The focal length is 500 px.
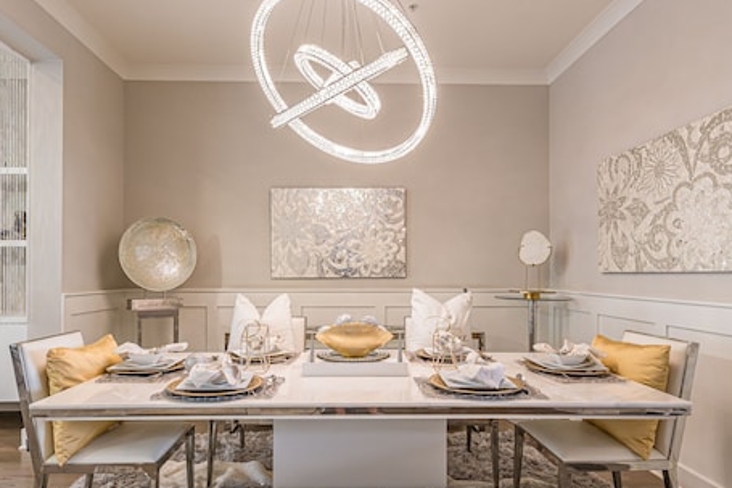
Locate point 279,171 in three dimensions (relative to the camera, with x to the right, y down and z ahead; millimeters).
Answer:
(-765, -624, 4408)

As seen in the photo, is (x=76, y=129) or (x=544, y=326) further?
(x=544, y=326)

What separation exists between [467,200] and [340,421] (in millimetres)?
3009

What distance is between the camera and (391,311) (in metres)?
4.33

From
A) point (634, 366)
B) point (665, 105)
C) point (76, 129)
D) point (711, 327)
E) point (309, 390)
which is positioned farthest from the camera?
point (76, 129)

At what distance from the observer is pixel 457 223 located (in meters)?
4.47

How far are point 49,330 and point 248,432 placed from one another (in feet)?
4.93

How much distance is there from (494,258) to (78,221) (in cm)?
334

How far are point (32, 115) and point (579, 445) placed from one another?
3721mm

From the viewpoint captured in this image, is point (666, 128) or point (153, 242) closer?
point (666, 128)

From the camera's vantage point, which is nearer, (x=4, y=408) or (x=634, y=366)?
(x=634, y=366)

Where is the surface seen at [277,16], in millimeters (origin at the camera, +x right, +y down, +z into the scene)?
(-615, -1553, 3544)

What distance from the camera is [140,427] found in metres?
2.17

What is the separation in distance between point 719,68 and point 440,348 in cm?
191

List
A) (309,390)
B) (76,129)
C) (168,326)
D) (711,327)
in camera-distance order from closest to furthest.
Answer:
(309,390) < (711,327) < (76,129) < (168,326)

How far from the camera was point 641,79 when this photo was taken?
10.4 ft

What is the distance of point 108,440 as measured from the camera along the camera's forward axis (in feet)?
6.63

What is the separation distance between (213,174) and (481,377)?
3405 mm

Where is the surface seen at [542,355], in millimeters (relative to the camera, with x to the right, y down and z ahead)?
(762, 483, 2162)

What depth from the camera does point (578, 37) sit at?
3.91 m

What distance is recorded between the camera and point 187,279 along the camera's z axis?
4.22m

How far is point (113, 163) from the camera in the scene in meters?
4.14

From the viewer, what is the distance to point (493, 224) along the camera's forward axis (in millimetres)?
4480
